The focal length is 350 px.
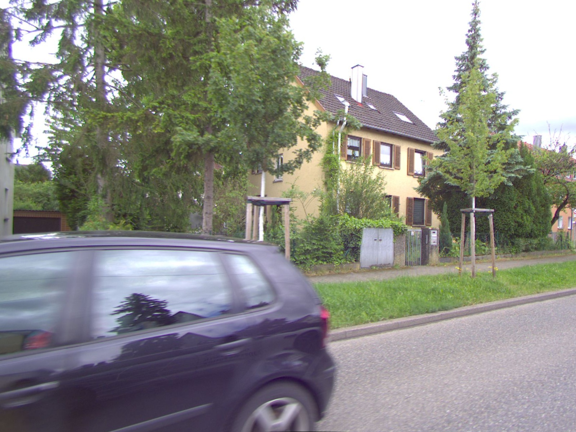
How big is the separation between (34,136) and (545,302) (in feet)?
44.4

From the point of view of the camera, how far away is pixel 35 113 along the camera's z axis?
11.2 m

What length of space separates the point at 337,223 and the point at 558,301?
5938 millimetres

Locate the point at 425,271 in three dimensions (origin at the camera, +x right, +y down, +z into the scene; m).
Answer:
(3.52, 1.36, 8.83)

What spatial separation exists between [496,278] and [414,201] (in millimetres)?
14013

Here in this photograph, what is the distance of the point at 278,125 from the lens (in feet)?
17.6

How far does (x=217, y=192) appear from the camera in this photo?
16.4 meters

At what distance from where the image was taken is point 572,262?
1080cm

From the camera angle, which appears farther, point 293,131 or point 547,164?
point 547,164

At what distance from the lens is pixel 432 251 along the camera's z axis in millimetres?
12065

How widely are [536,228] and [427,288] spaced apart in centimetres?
1209

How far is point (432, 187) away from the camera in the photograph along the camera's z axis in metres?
16.5

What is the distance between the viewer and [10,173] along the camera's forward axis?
19559 mm

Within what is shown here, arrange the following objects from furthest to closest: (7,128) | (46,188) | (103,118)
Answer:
(46,188)
(7,128)
(103,118)

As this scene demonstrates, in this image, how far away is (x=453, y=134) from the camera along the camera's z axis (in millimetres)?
9387

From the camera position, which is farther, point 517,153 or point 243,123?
point 517,153

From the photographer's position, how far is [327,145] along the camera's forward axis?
683 inches

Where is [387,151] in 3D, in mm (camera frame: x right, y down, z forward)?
(5820, -3614, 20450)

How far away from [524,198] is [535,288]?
29.1 ft

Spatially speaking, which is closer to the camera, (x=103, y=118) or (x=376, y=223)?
(x=103, y=118)

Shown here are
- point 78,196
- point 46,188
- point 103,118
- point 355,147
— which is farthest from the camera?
point 46,188

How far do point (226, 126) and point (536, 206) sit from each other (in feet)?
49.7

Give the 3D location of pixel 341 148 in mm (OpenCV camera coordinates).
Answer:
(2756, -3322, 17965)
